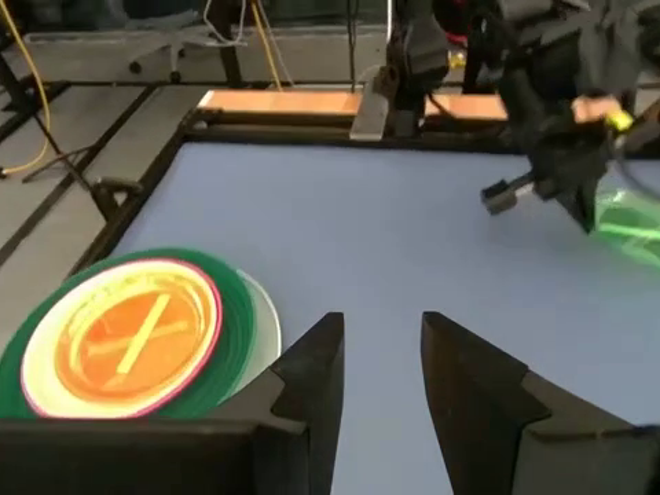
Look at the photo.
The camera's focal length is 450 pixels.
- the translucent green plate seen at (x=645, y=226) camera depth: 54 cm
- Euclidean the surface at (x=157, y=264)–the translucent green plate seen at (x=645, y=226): 59 cm
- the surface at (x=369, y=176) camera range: 65 cm
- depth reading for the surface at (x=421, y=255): 54 cm
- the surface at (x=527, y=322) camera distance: 46 cm
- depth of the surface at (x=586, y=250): 52 cm
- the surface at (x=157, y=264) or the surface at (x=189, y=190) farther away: The surface at (x=189, y=190)
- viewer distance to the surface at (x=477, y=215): 58 cm
